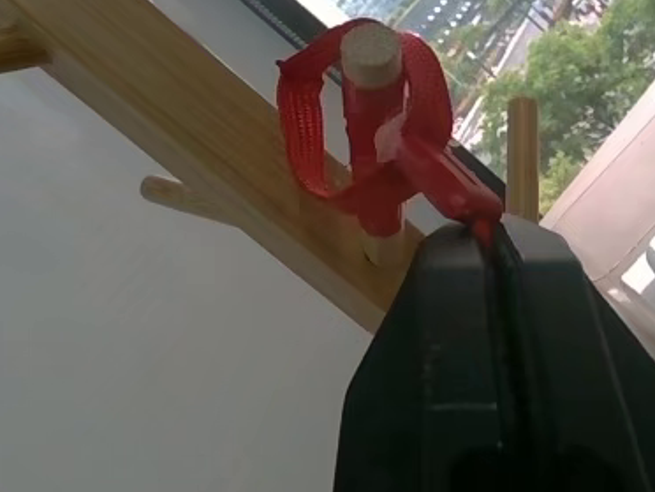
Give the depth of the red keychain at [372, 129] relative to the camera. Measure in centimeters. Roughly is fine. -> 11 centimeters
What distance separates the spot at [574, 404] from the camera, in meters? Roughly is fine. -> 0.06 meters
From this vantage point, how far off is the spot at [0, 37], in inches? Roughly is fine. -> 6 inches
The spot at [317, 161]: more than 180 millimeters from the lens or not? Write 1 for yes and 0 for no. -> 0
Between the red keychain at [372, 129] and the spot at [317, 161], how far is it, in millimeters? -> 21 millimeters
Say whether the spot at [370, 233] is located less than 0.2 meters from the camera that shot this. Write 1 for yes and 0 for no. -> 1
